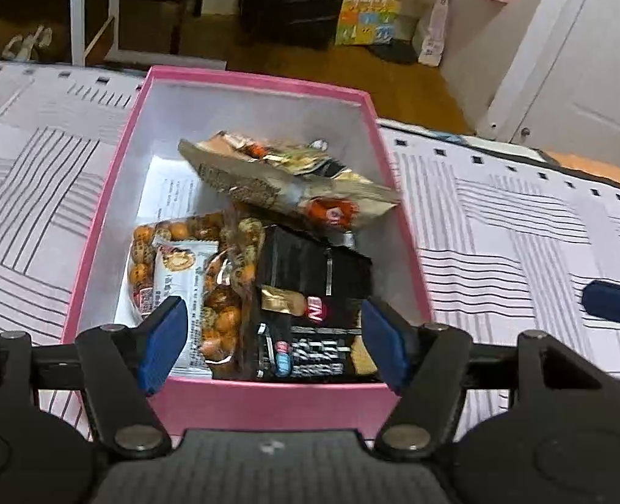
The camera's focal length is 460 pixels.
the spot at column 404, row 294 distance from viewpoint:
299 mm
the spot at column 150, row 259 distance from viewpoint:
317 mm
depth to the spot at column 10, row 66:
480 mm
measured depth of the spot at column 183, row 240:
326 mm
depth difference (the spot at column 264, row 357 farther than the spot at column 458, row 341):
148 mm
